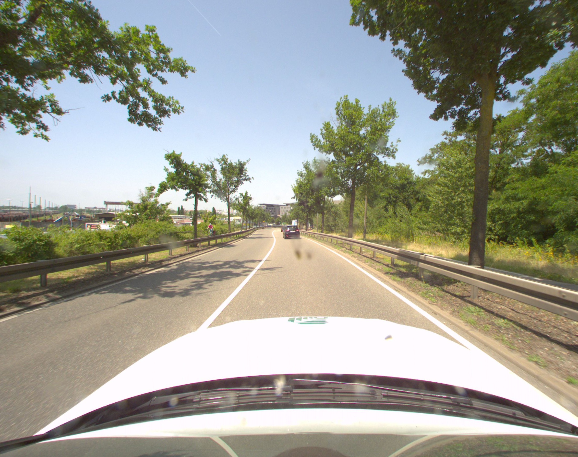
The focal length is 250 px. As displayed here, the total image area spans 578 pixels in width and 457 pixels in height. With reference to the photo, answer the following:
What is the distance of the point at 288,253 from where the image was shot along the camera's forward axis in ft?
44.2

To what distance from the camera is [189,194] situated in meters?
16.4

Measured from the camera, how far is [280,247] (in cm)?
1781

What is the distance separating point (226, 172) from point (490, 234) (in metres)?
26.1

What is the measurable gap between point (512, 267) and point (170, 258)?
13.0 metres

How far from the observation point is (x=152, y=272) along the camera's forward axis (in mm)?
8653

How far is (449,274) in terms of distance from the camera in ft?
15.2

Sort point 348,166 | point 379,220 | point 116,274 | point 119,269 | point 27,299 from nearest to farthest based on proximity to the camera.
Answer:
point 27,299
point 116,274
point 119,269
point 348,166
point 379,220

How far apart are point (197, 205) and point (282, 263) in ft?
32.5

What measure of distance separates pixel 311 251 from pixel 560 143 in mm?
17154

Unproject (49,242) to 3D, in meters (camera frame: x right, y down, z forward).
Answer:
(-9.33, 0.54, 10.34)

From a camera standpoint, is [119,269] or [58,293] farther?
[119,269]

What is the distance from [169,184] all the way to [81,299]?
11.4m

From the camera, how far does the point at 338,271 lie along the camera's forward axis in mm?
8078

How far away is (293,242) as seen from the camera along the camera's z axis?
23083 millimetres

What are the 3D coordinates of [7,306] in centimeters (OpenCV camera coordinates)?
(-516, 141, 495)

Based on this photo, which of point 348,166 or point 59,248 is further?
point 348,166

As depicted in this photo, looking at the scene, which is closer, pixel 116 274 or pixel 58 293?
pixel 58 293

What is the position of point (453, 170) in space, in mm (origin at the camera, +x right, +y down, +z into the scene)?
(11362, -3976, 16279)

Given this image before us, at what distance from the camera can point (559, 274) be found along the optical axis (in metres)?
6.85

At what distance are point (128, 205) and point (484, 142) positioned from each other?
2527cm

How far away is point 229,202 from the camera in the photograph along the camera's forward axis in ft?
95.7

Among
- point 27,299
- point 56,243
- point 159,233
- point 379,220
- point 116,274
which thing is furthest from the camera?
point 379,220
